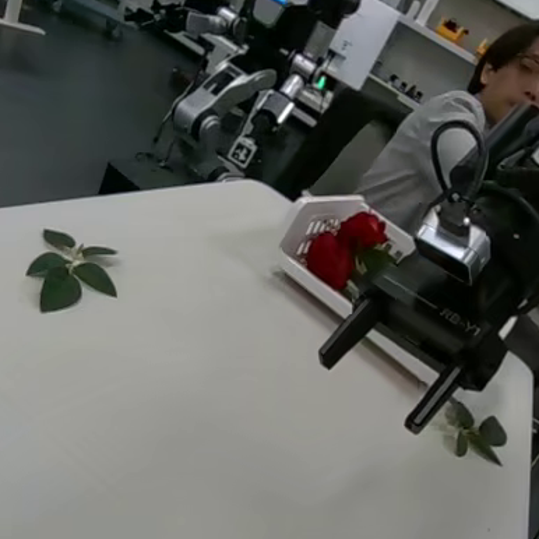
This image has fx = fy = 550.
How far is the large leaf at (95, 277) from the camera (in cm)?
62.7
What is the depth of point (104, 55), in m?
4.58
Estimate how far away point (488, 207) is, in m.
0.41
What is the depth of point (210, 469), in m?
0.48
